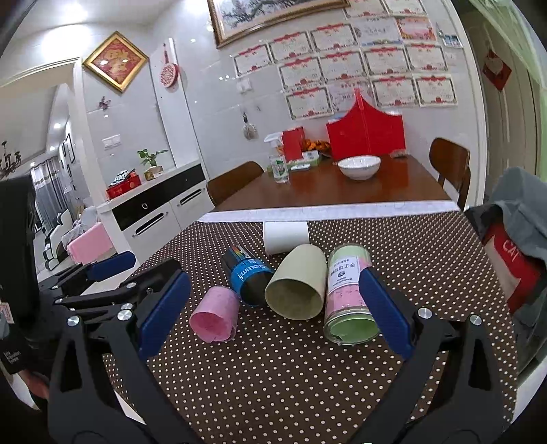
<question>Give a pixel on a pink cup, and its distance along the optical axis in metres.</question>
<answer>215,319, 0.255 m</answer>
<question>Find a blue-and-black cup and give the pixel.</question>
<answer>248,273</answer>
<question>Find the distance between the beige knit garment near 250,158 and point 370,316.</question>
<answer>not in view</answer>
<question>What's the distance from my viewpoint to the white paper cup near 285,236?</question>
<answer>0.408 m</answer>
